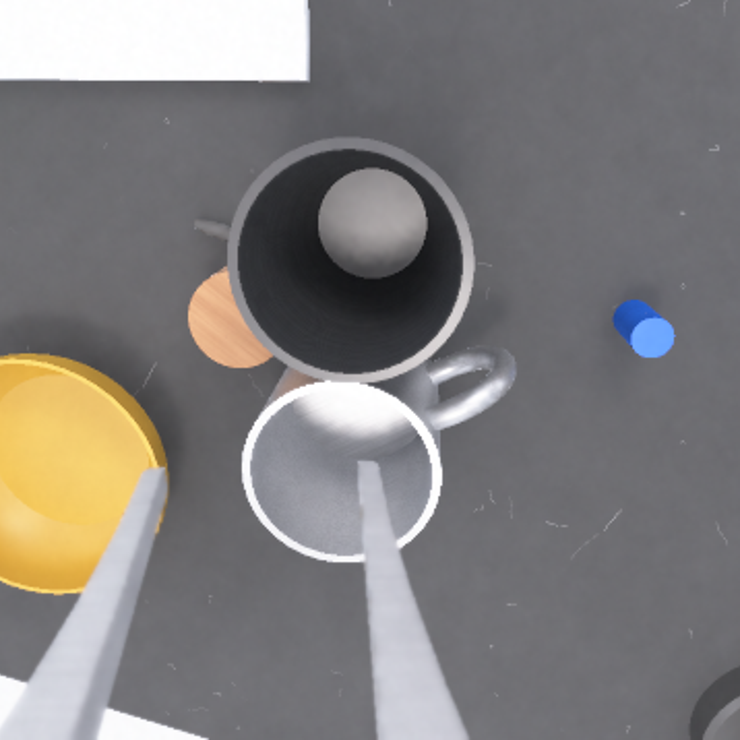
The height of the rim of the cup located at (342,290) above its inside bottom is 9.9cm.
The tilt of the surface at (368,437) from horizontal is 0 deg.
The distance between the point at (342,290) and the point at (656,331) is 13.1cm.
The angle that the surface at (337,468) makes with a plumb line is 0 deg.
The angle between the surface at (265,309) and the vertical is 5 deg.
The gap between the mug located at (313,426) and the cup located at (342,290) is 0.6cm.
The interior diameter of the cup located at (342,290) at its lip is 7.1cm.
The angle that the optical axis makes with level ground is 71 deg.
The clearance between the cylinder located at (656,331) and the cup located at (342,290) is 8.4cm.
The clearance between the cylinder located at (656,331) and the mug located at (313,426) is 5.0cm.
